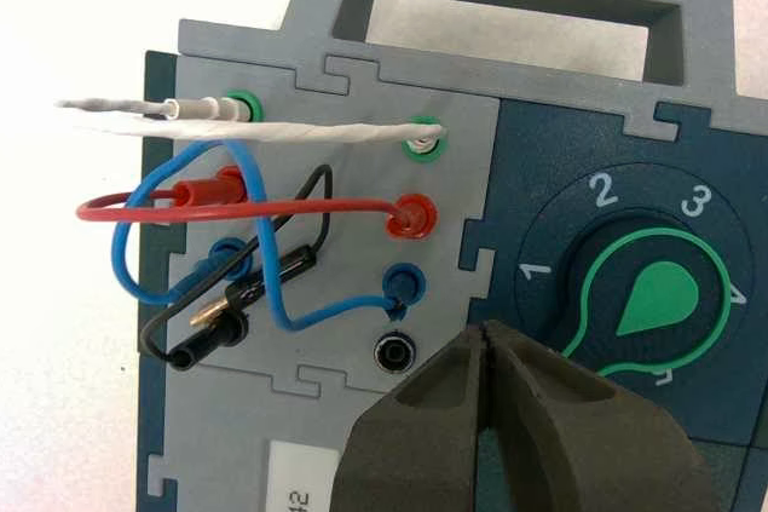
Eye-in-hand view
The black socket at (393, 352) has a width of 13 mm.
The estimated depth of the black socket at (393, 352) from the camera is 172 mm.
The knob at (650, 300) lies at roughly 144 mm from the camera.
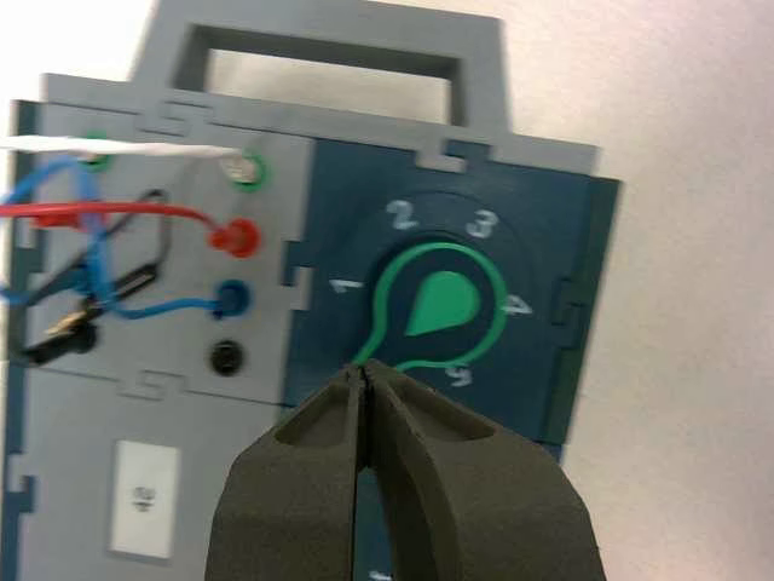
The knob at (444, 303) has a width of 44 mm.
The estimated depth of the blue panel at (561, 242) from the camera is 186 mm.
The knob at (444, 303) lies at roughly 169 mm from the camera.
